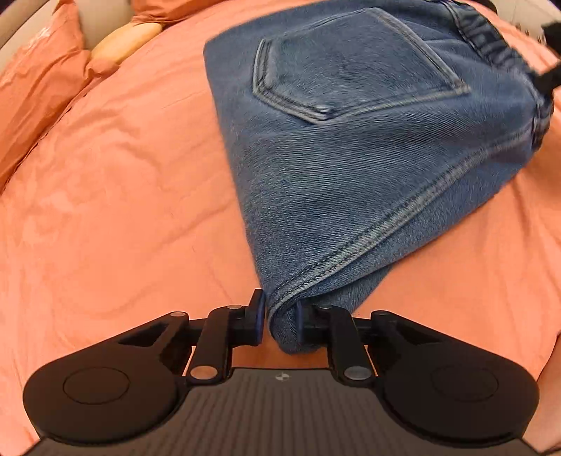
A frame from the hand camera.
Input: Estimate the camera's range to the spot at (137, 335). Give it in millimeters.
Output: about 75 millimeters
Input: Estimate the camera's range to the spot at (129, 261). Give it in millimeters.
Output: about 203 millimeters
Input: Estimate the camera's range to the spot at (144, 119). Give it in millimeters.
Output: about 288 millimeters
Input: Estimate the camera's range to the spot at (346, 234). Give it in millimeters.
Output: about 130 millimeters
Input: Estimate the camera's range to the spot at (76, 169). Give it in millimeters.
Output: about 289 millimeters
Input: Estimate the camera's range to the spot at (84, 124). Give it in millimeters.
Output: about 350 millimeters
